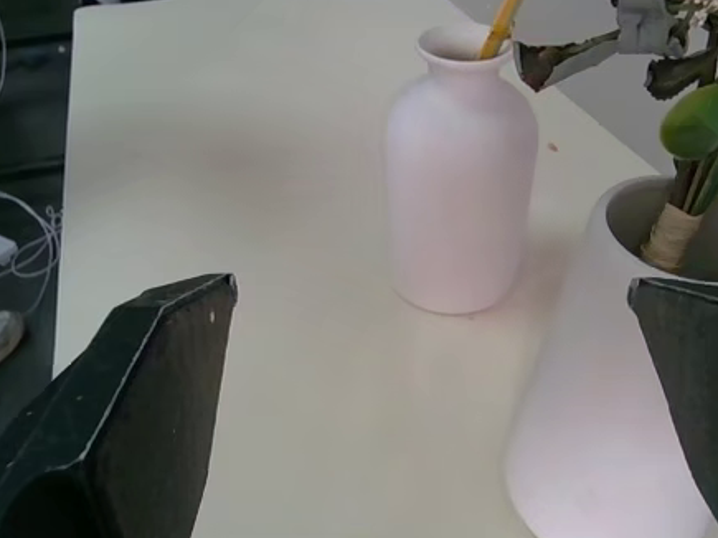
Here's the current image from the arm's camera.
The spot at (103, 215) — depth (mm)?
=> ~425 mm.
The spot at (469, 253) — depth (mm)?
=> ~319 mm.
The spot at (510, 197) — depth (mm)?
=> ~308 mm.
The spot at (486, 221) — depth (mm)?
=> ~309 mm.
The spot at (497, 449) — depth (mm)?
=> ~288 mm.
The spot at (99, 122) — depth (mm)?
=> ~518 mm.
